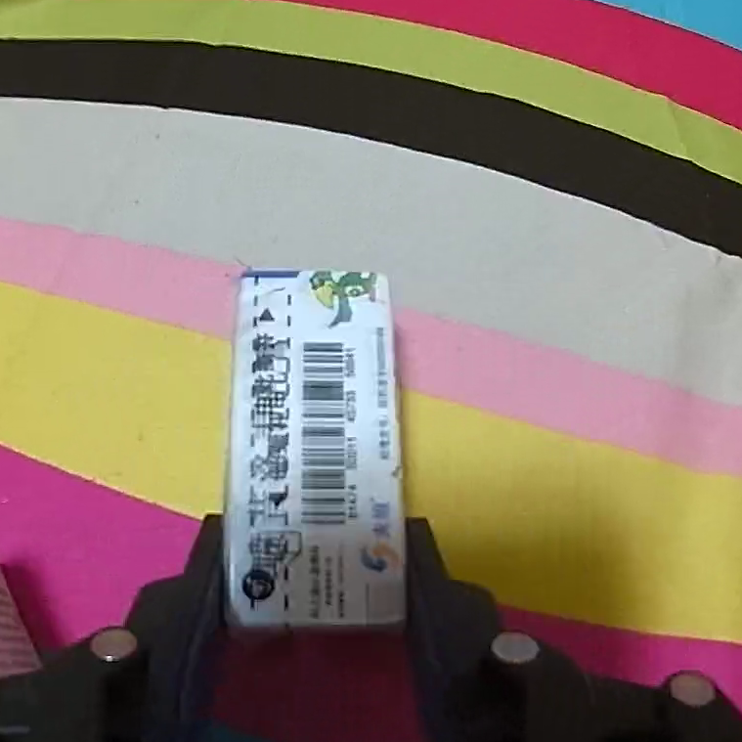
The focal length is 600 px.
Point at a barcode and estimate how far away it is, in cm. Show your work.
Pixel: (315, 442)
Edge pixels: (323, 343), (323, 525)
Span in the image = 525 - 343 = 182 px
True span ~ 3.5 cm
Distance = focal length * true span / span in the image = 600 * 3.5 / 182 = 11.5 cm
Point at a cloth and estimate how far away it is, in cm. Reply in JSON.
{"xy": [603, 158], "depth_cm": 18.4}
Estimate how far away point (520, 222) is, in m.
0.17
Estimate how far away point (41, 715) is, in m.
0.06
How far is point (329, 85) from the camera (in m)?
0.20
